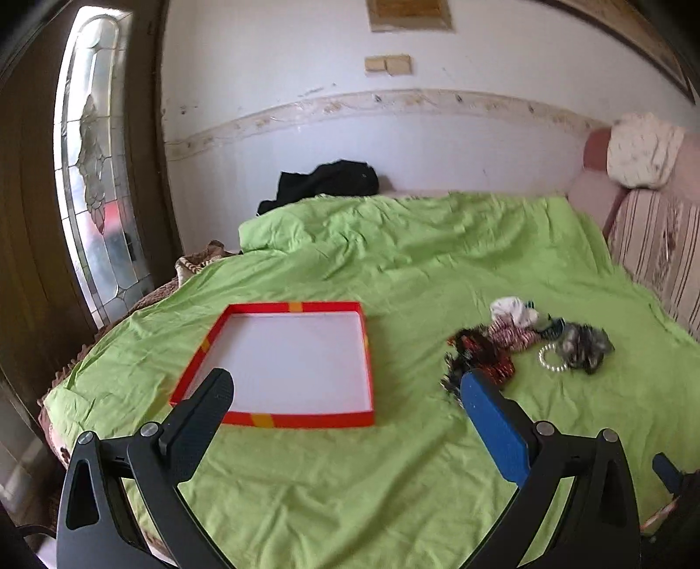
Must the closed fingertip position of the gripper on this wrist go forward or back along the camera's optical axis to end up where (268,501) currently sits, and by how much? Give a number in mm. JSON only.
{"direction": "forward", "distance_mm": 59}

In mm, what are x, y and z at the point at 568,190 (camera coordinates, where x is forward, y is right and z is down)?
(753, 888, -411)

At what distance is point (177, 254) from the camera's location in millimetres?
1129

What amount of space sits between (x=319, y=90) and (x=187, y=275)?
81.7 cm

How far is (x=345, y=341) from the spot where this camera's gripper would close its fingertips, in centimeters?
30.7

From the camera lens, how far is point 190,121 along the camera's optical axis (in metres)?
0.94

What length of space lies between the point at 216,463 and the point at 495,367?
0.37 meters

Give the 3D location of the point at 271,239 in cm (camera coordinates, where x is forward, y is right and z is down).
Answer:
(78.2, -23.3, -16.2)

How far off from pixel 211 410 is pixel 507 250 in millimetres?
720

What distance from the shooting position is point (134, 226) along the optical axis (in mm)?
858

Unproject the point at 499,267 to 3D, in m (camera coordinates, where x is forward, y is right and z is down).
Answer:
(0.616, 0.392, -0.065)

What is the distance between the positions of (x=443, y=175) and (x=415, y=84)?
36.9cm

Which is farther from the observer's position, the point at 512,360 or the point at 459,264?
the point at 459,264

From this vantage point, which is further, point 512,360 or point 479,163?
point 479,163

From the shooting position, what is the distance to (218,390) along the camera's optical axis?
0.09 meters

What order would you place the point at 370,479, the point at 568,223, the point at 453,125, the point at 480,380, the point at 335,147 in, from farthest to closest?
the point at 335,147, the point at 453,125, the point at 568,223, the point at 370,479, the point at 480,380

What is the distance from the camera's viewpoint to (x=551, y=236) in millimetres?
559

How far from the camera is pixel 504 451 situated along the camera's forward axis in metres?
0.06

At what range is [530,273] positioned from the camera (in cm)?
57.5

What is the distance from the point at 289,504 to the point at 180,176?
139.8cm

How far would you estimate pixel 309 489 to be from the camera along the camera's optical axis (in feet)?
0.69

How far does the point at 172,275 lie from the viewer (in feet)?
3.60

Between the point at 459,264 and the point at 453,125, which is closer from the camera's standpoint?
the point at 459,264

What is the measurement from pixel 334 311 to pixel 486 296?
0.33m

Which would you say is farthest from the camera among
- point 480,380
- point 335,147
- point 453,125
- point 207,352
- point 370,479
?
point 335,147

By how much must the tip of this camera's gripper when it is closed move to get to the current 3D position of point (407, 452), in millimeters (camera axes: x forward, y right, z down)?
(115, 64, 135)

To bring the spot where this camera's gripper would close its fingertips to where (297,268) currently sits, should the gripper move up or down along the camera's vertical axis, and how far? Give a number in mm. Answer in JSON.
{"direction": "up", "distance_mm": 96}
